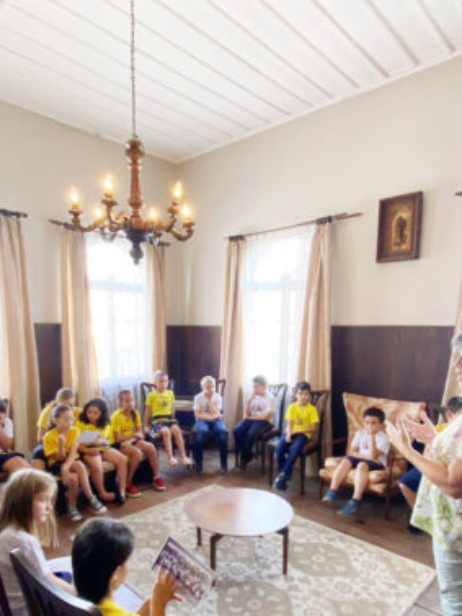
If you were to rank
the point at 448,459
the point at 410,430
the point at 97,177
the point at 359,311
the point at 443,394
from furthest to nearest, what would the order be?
the point at 97,177 > the point at 359,311 > the point at 443,394 > the point at 410,430 > the point at 448,459

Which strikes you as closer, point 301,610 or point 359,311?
point 301,610

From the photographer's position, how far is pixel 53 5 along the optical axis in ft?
10.3

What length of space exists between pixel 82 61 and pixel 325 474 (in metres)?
3.97

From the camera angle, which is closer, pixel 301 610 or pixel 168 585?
pixel 168 585

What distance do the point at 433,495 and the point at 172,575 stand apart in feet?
3.21

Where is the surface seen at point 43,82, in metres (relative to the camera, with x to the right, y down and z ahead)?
(-1.67, -1.91, 4.05)

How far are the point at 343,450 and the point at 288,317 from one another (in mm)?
1543

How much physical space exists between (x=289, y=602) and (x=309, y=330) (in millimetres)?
2634

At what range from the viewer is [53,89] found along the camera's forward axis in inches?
163

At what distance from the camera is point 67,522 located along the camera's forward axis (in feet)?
9.55

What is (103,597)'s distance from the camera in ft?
3.15

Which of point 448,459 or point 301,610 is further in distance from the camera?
point 301,610

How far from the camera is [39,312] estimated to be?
14.4ft

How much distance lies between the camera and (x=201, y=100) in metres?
4.39

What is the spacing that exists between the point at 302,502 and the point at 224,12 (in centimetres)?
369

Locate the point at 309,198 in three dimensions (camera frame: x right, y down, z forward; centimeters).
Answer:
(80, -105, 458)

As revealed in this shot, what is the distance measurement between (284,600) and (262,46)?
12.6ft

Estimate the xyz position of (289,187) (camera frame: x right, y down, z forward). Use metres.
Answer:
(0.62, -1.21, 4.75)

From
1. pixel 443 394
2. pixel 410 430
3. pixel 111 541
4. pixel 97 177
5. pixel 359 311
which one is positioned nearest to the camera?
pixel 111 541

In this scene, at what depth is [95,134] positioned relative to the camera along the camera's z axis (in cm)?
504

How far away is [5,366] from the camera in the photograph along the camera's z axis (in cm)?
395

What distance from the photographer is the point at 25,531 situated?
4.63 feet
